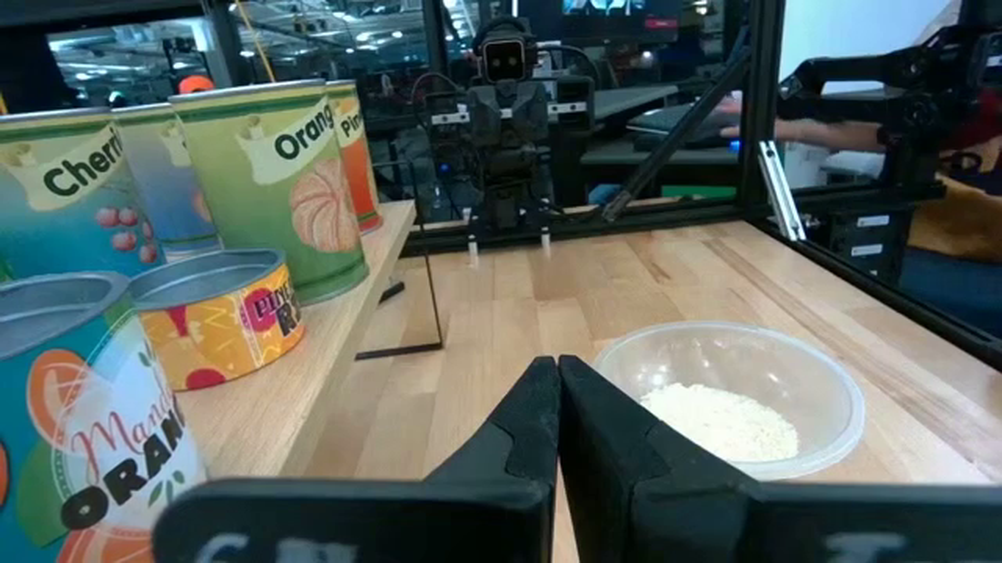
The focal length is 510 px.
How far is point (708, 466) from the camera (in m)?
0.061
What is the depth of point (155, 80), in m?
3.366
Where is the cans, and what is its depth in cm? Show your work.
Location: (290, 186)
Edge pixels: (245, 87), (317, 300)
Size in the image = √((317 - 245)² + (300 - 87)²) = 225 px
Real size ≈ 9.7 cm
Distance from the camera = focal length × real size / size in the image = 510 × 9.7 / 225 = 22.0 cm
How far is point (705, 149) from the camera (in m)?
0.924
